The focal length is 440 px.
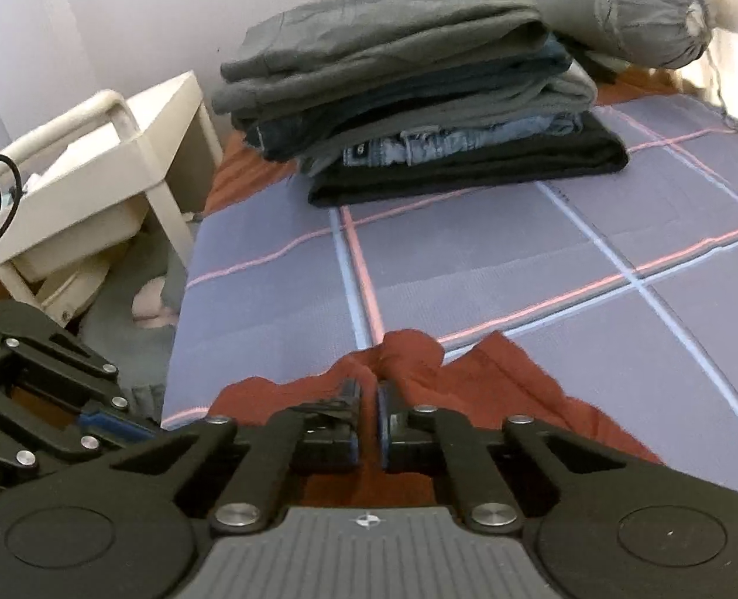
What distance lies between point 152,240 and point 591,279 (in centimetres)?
71.3

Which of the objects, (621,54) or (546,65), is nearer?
(546,65)

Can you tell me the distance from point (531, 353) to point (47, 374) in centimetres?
23.2

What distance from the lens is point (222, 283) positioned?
33.2 cm

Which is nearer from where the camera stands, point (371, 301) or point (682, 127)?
point (371, 301)

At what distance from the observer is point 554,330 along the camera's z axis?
0.22 meters

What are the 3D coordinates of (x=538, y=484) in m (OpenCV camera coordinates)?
(0.029, 0.032, 0.066)

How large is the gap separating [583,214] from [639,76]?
1.289 feet

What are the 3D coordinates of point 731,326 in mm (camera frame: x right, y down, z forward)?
(208, 18, 182)

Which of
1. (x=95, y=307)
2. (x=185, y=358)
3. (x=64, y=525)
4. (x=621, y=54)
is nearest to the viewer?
(x=64, y=525)

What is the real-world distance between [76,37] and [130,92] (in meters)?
0.20

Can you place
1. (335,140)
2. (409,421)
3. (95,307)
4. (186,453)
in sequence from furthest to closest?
(95,307) > (335,140) > (409,421) > (186,453)

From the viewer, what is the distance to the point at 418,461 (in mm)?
88

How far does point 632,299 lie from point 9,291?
73.1 cm

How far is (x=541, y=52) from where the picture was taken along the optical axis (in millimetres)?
260

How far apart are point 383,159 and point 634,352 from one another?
25.8 cm

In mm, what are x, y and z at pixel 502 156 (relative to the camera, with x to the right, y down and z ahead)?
(109, -117, 328)

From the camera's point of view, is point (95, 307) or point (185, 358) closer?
point (185, 358)

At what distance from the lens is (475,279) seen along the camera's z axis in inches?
10.38

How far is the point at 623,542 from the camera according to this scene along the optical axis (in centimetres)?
4.6

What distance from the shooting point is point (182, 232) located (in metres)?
0.48

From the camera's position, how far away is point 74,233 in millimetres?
479

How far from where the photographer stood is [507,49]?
25.1 centimetres
